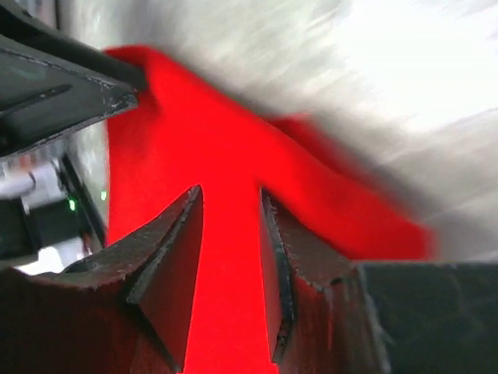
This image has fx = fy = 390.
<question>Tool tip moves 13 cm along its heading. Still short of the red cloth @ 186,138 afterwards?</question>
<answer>Nope</answer>
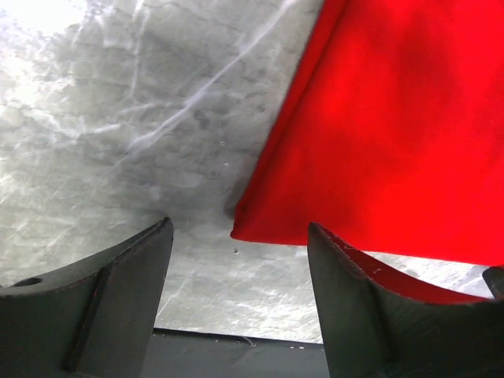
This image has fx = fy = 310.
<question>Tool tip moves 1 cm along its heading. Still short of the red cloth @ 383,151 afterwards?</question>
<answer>Yep</answer>
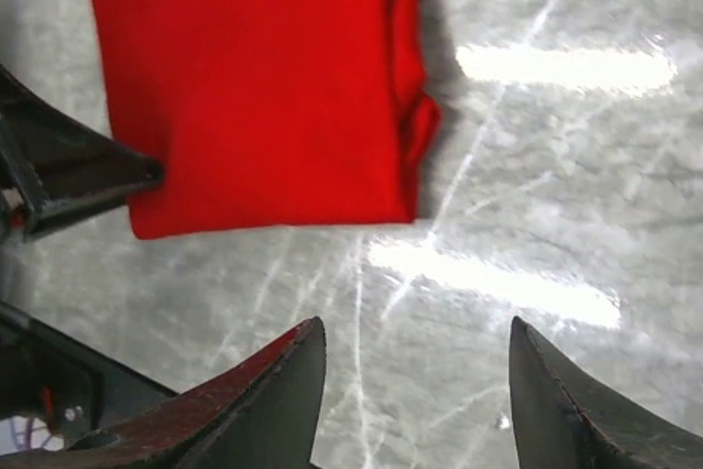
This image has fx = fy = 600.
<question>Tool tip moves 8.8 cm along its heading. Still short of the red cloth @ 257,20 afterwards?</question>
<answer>Yep</answer>
